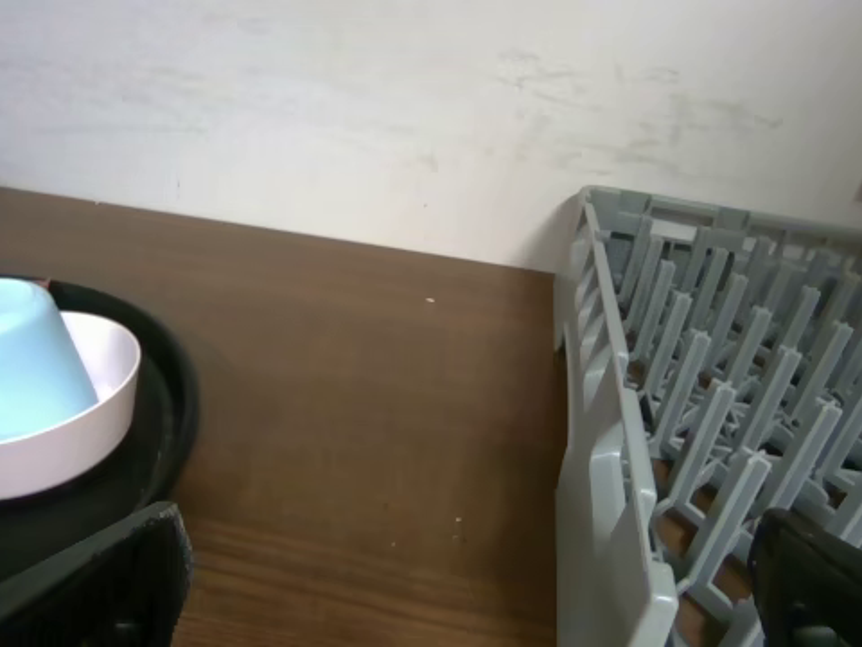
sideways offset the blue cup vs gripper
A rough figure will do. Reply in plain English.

Taken left-right from the claw, the blue cup is located 207 mm to the left.

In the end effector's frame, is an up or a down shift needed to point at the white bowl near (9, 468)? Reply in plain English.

To aim directly at the white bowl near (9, 468), the end effector must shift, in its own frame, down.

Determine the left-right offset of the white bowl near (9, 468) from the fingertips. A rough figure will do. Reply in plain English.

The side offset from the fingertips to the white bowl works out to 206 mm to the left.

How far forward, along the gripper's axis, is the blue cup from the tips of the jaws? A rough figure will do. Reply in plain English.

Along where the gripper points, the separation between its tips and the blue cup is 150 mm.

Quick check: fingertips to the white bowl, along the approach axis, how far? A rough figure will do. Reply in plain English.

Measured along the approach axis, the fingertips are short of the white bowl by 137 mm.

